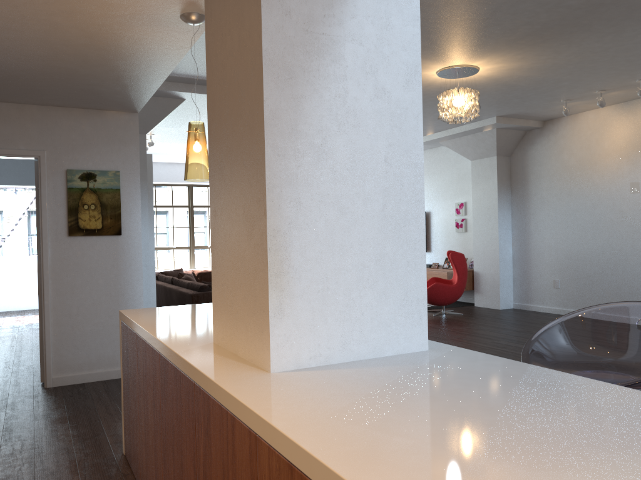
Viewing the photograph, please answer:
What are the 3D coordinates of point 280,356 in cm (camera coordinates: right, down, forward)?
(-12, 36, 170)

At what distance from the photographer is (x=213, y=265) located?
2.18m

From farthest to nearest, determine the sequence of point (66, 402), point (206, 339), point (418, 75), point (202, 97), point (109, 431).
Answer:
point (202, 97)
point (66, 402)
point (109, 431)
point (206, 339)
point (418, 75)

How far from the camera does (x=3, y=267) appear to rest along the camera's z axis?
10.7 metres

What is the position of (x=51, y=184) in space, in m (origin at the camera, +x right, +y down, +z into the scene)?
(-2.40, -0.50, 4.94)

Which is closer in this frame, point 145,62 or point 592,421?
point 592,421

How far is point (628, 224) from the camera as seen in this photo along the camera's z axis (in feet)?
24.5

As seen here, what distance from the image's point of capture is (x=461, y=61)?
18.2 ft

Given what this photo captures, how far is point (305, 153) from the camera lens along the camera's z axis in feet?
5.72

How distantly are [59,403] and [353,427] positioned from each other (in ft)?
13.1

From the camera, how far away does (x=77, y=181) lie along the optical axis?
16.4ft

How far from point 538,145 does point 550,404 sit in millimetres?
8225

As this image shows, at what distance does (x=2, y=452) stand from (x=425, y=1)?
416 cm

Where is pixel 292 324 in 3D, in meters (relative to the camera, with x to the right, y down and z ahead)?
(-0.09, 0.26, 1.72)

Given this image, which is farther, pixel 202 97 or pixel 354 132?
pixel 202 97

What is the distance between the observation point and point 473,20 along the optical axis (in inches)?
177

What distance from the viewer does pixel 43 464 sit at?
10.5ft

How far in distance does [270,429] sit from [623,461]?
0.69 m

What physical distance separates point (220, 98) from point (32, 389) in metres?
3.97

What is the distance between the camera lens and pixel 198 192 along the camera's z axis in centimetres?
1279

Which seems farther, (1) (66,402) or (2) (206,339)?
(1) (66,402)

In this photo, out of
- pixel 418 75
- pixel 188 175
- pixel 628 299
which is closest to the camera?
pixel 418 75

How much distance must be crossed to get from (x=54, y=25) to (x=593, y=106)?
7013 mm
